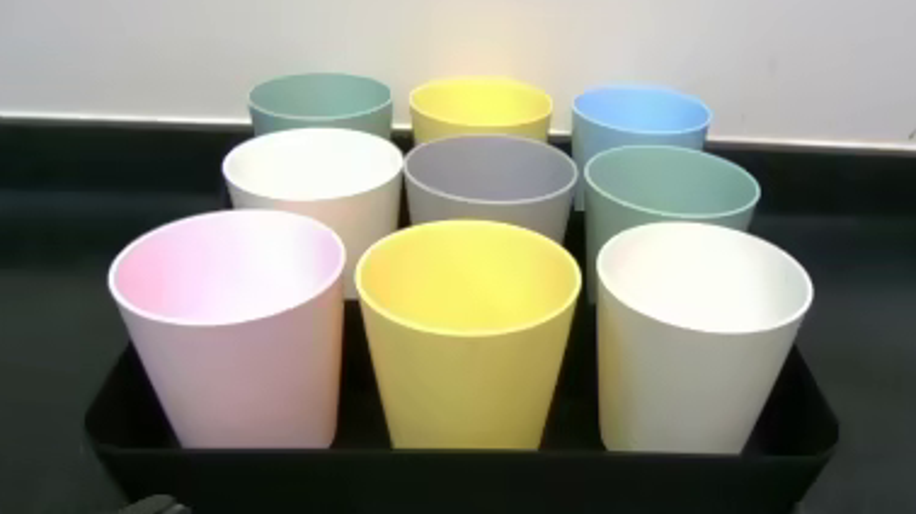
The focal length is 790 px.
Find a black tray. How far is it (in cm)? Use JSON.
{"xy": [461, 483], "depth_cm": 26.8}
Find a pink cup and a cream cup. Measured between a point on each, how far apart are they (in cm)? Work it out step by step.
Pink cup: pixel (231, 328), depth ≈ 23.8 cm
Cream cup: pixel (699, 335), depth ≈ 24.7 cm
Gap across the image ≈ 14.4 cm
Depth gap = 24.7 − 23.8 = 0.9 cm
Straight-line distance = √(gap across the image² + depth gap²) = √(14.4² + 0.9²) = 14.4 cm
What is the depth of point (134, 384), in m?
0.296
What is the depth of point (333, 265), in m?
0.280
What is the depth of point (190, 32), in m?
0.458
